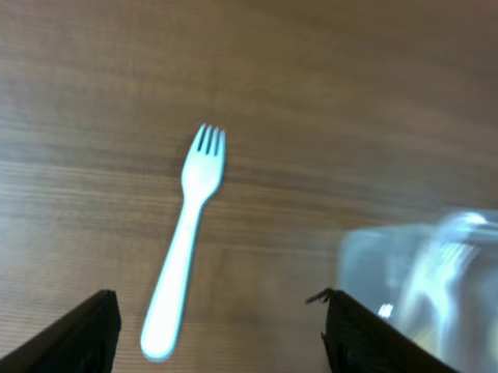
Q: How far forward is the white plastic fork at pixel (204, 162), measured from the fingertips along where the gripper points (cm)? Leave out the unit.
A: 15
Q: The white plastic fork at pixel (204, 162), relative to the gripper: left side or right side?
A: left
